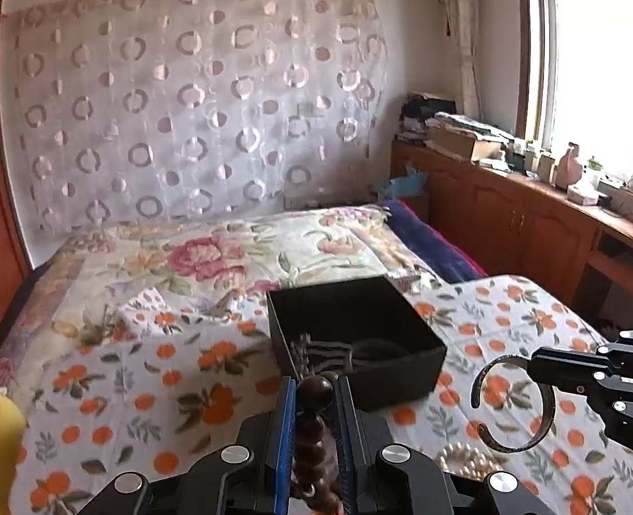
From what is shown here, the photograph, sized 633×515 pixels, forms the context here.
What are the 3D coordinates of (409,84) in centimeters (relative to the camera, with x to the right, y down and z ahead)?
(63.0, -120.2, 213.1)

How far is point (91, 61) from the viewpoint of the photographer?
4.699 ft

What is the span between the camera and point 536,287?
0.468 m

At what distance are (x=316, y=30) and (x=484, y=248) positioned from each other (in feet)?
5.181

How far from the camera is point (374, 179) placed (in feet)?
7.703

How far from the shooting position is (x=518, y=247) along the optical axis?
4.678 feet

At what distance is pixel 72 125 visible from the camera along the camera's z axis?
1.543 meters

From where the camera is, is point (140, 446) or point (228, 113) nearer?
point (140, 446)

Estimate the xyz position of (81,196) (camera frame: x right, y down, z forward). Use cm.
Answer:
(-139.6, -41.0, 172.8)

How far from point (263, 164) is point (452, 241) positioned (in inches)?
47.38

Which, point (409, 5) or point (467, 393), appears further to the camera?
point (409, 5)

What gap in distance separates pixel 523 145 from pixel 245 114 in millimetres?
1583

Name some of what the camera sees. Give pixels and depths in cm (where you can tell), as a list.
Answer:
- floral quilt (231, 254): 114.1 cm
- pearl strand (469, 459)
- black open box (352, 335): 35.7 cm
- brown wooden bead bracelet (312, 442)

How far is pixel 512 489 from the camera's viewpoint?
0.055 meters

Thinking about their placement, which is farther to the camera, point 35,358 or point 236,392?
point 35,358

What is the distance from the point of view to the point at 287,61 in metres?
1.837

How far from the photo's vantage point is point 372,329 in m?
0.362

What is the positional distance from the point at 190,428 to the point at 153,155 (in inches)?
75.74
